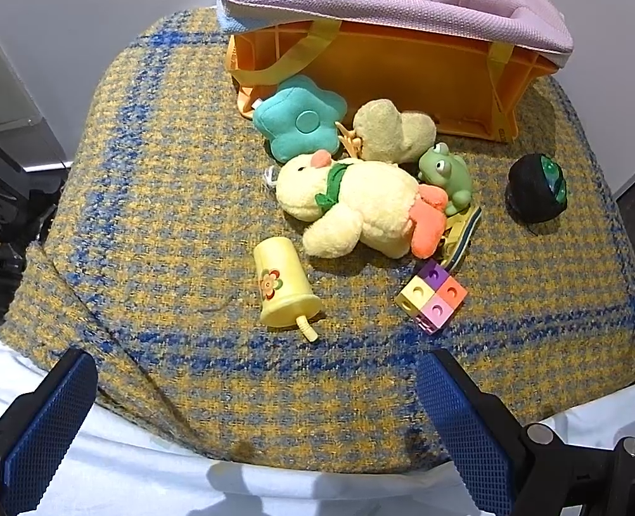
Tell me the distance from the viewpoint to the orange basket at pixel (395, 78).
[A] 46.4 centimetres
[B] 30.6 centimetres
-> [B]
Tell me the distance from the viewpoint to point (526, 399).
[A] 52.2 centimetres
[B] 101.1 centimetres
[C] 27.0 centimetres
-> [C]
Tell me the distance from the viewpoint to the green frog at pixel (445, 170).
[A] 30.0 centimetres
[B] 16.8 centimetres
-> [A]
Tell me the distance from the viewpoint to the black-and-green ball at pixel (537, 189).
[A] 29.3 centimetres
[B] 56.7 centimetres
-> [A]
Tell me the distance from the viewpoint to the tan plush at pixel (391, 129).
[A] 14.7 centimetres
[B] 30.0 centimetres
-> [B]
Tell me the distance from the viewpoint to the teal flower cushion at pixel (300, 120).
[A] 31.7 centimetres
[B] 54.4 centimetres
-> [A]
